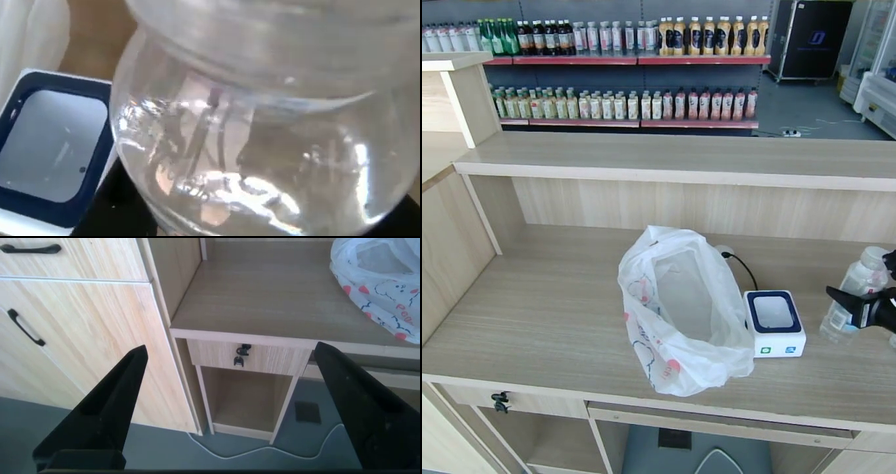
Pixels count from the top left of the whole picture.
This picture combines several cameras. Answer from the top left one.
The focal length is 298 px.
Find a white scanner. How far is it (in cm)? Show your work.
Location: (46, 155)
Edges: (7, 234), (87, 78)
Span in the image = sqrt((87 - 7)^2 + (234 - 78)^2) = 175 px
True span: about 10.3 cm
Depth = focal length * true span / span in the image = 298 * 10.3 / 175 = 17.5 cm
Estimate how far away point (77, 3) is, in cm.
34.2
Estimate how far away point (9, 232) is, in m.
0.170
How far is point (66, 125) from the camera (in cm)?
18.1
